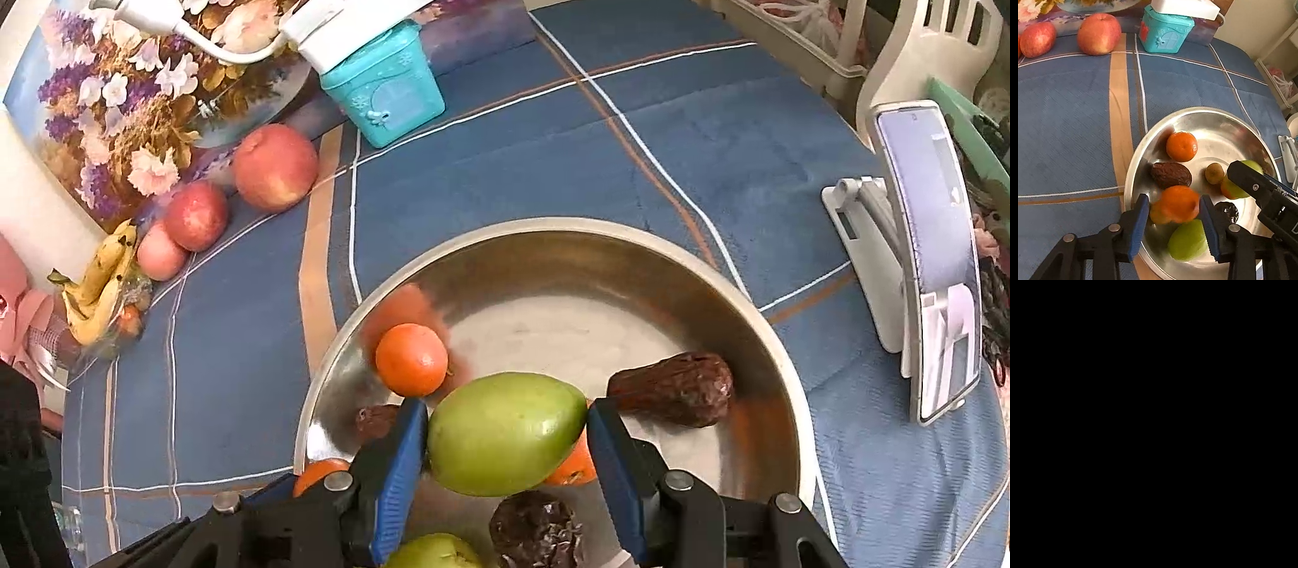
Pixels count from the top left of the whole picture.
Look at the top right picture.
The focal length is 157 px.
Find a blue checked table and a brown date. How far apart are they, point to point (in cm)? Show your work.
Blue checked table: pixel (1055, 130), depth ≈ 14.7 cm
Brown date: pixel (1171, 175), depth ≈ 15.7 cm
Offset in the image plane ≈ 14.7 cm
Depth offset = 15.7 - 14.7 = 1.0 cm
Distance = sqrt(offset in the image plane^2 + depth offset^2) = sqrt(14.7^2 + 1.0^2) = 14.7 cm
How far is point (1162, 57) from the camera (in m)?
0.245
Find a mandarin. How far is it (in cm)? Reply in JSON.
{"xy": [1180, 204], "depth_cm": 11.3}
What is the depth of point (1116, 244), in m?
0.066
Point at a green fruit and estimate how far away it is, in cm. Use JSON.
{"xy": [1187, 240], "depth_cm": 13.6}
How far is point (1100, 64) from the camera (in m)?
0.193
